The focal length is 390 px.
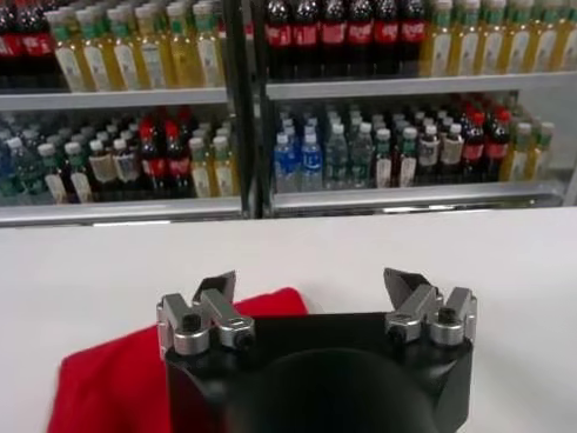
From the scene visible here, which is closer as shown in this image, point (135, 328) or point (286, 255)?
point (135, 328)

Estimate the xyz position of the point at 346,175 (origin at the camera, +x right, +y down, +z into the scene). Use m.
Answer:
(0.180, -0.125, 1.196)

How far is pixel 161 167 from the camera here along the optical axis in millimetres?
1180

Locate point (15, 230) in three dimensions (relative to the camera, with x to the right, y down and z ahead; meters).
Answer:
(-0.256, 0.013, 0.387)

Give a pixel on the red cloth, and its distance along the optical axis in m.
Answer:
(116,366), 0.246 m

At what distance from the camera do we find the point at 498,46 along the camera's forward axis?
100.9 cm

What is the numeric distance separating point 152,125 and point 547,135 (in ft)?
3.906

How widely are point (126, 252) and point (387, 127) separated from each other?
1.051 metres

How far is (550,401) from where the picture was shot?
207mm

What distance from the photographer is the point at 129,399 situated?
0.229 metres

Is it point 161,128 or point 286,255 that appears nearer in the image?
point 286,255

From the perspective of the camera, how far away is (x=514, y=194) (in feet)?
3.705

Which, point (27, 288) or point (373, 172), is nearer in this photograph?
point (27, 288)

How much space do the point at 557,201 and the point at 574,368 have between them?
3.755 ft

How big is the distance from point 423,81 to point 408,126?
16.5 centimetres

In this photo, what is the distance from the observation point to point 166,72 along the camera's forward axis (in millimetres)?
1070

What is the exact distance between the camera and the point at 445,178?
118.1 cm

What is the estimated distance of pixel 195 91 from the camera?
1.055 metres
